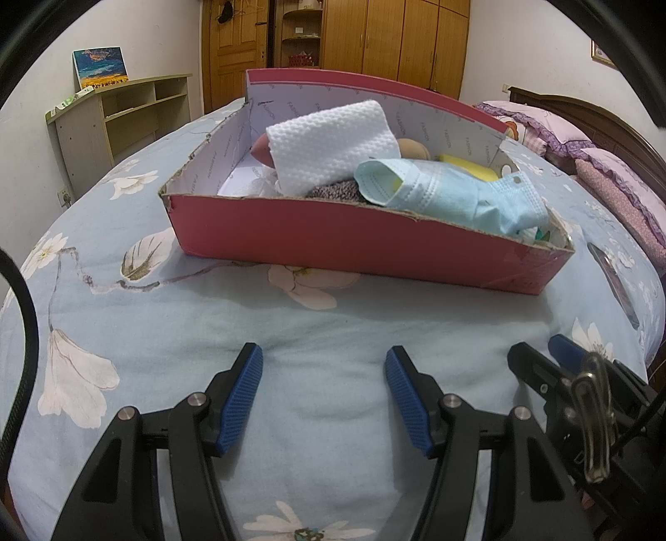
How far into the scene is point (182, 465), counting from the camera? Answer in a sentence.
The depth is 1.8 inches.
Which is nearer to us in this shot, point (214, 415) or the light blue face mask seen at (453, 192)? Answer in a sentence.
It's point (214, 415).
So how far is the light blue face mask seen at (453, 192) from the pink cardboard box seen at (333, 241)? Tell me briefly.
About 2.7 inches, straight-line.
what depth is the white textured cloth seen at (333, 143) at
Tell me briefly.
Looks like 5.2 inches.
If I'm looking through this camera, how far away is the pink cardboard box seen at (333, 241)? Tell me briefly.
Depth: 5.0 inches.
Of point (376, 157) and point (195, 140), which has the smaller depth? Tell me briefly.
Looks like point (376, 157).
